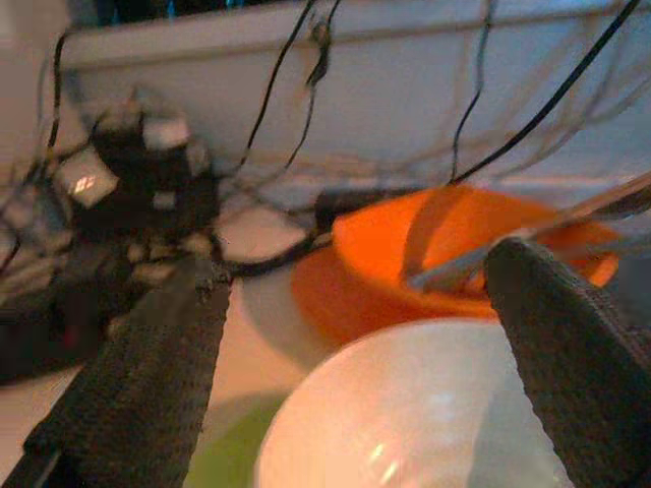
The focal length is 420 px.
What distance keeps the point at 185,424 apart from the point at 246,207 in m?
0.50

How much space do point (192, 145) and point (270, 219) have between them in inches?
5.12

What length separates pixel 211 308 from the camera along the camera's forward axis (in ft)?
0.28

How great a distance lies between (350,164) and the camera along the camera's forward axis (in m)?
0.51

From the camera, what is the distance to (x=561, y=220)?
0.33 meters

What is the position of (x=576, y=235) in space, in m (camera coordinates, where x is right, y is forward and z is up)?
(0.193, 0.321, 0.011)

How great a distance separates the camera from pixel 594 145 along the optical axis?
43.6 centimetres

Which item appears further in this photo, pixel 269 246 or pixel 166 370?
pixel 269 246

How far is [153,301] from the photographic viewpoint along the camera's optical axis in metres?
0.08

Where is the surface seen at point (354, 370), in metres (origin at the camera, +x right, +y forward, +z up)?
(0.013, 0.198, -0.058)

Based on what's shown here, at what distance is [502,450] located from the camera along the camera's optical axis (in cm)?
19.7

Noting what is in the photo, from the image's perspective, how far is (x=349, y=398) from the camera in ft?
0.64

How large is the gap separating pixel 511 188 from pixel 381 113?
172mm

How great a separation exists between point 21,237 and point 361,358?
0.51m

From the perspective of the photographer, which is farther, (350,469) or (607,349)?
(350,469)

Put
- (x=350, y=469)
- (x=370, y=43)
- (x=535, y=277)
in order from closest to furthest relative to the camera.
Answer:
(x=535, y=277) < (x=350, y=469) < (x=370, y=43)

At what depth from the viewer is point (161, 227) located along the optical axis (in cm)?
48.4

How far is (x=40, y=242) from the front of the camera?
49.9 cm

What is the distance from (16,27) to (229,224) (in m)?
0.33

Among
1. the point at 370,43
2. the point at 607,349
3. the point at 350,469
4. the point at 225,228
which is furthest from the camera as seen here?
the point at 225,228

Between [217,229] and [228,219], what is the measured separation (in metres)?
0.03

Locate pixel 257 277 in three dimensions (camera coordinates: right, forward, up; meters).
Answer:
(-0.070, 0.421, -0.028)

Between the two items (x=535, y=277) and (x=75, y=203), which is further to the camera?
(x=75, y=203)
